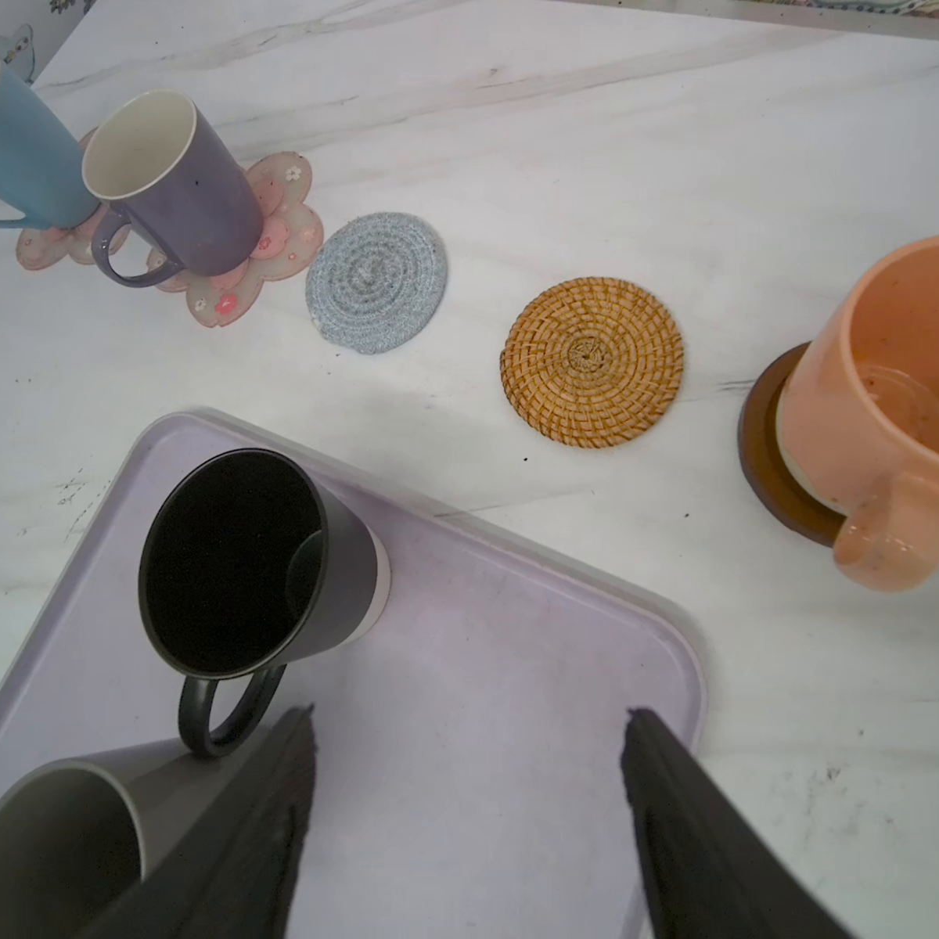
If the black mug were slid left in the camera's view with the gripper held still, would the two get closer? No.
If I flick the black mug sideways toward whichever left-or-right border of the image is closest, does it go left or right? Left.
